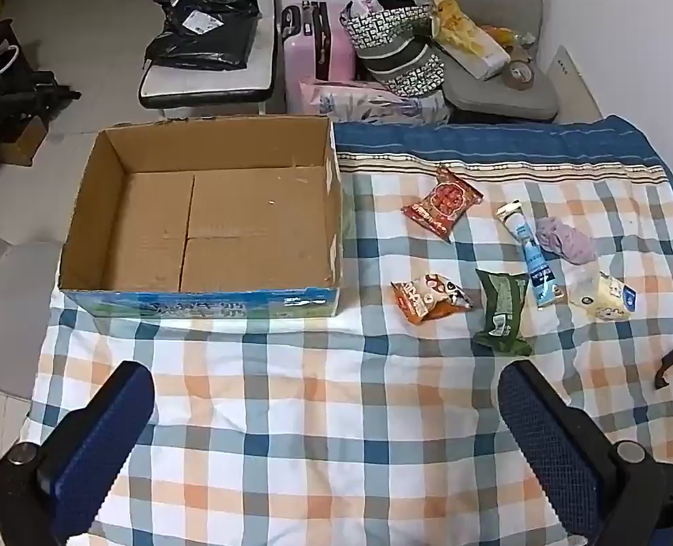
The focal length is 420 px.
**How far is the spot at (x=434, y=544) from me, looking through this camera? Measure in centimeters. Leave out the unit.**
41.2

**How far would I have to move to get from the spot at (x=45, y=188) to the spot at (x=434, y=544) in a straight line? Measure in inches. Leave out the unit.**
70.5

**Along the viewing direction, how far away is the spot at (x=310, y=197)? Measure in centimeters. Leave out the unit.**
59.3

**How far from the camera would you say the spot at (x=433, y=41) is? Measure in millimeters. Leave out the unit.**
1186

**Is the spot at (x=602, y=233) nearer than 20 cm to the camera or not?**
no

